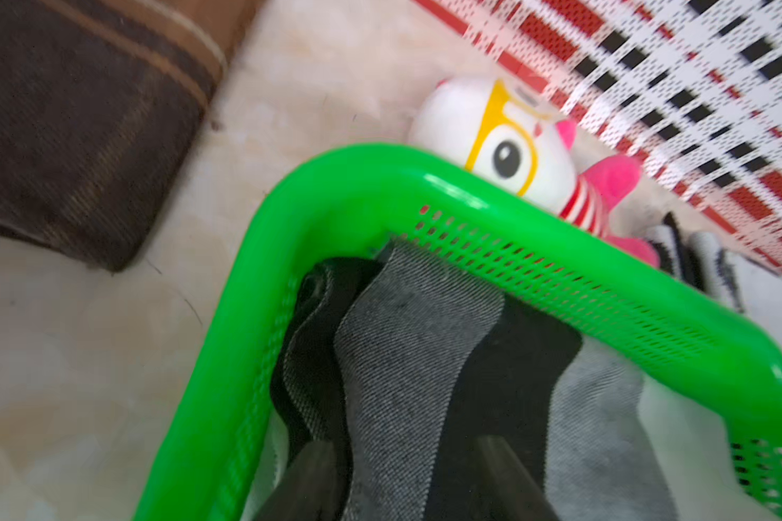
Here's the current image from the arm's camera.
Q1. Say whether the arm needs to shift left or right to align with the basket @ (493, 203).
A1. right

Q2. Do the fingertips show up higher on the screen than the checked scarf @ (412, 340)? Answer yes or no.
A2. no

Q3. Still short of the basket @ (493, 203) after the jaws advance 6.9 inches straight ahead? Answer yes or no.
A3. no

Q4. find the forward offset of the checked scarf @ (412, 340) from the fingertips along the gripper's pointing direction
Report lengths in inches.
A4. ~3.7 inches

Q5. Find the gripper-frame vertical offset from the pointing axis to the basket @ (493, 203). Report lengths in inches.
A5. up: 1.3 inches

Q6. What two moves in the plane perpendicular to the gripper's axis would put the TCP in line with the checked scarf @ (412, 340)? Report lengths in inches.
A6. right: 0.3 inches and down: 1.5 inches

